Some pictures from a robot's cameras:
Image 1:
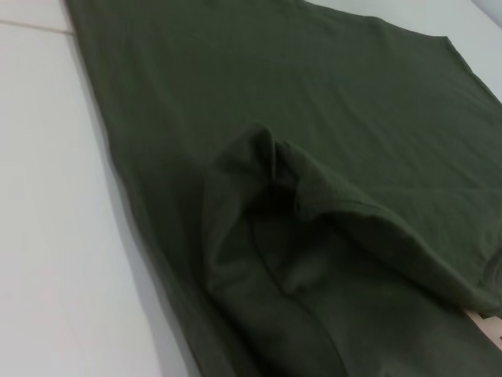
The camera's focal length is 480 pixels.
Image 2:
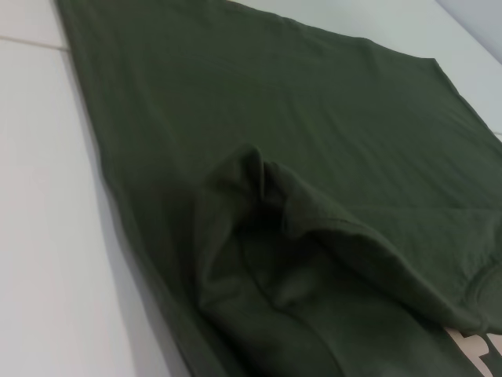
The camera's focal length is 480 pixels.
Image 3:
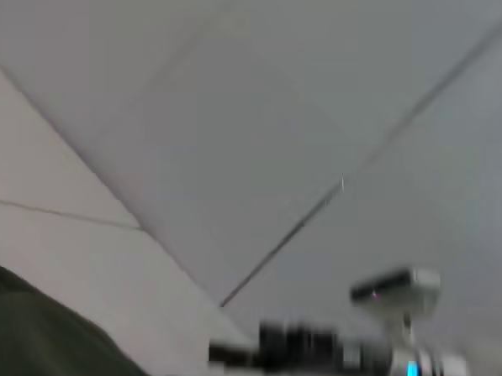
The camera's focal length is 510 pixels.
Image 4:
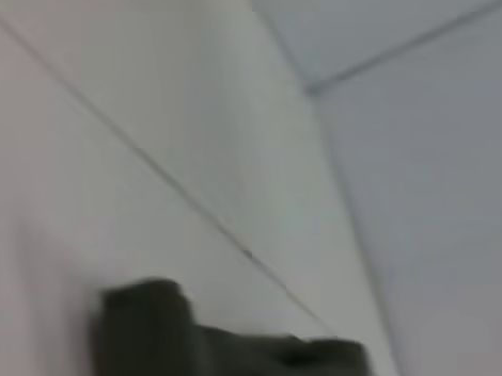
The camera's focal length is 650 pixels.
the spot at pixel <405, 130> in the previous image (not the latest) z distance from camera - 0.80 meters
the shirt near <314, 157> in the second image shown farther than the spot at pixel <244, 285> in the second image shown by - 0.12 meters
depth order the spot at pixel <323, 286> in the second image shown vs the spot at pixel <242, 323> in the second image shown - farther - the spot at pixel <323, 286> in the second image shown
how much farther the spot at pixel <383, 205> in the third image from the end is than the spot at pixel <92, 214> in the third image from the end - 0.13 meters
